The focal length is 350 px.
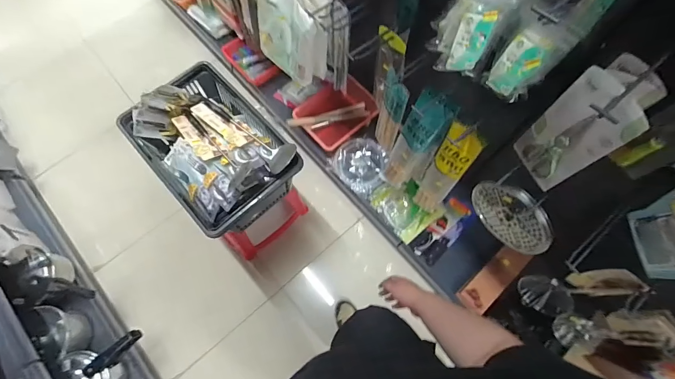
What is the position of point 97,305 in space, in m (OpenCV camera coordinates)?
(-0.880, 0.426, 1.271)

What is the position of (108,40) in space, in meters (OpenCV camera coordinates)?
(-1.386, -0.899, 2.092)

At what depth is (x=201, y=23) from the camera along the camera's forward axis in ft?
5.534

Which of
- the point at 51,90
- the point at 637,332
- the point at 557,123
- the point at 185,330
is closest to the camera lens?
the point at 557,123

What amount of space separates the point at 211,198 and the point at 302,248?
601mm

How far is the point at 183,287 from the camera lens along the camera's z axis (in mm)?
1583

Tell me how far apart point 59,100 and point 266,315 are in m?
1.539

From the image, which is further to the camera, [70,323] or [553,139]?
[70,323]

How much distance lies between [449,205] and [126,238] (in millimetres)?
1612

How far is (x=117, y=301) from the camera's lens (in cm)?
148.3

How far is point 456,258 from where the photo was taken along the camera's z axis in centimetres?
132.6

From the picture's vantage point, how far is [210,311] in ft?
5.222

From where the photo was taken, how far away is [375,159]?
57.95 inches

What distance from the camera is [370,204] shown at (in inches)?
55.36

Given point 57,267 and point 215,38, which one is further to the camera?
point 215,38

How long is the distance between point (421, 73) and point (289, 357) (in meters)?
1.167

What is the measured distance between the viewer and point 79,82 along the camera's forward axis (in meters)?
1.789

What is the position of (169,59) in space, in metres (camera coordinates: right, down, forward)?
(-1.050, -0.815, 2.163)

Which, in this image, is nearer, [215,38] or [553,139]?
[553,139]

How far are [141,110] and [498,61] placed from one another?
90.2 centimetres

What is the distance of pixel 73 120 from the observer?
176.0 cm

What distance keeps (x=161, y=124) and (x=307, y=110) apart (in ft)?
2.021

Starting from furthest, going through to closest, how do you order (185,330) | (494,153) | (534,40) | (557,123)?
(185,330), (494,153), (557,123), (534,40)
